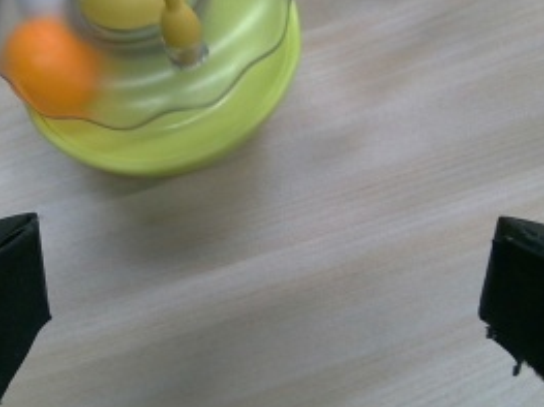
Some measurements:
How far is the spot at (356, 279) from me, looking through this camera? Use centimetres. 15.8
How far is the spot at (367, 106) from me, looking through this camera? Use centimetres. 18.2
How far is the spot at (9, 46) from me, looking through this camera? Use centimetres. 11.3
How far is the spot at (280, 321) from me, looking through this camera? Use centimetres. 15.0
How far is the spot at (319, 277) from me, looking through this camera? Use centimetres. 15.7
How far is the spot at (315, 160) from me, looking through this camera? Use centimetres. 17.1
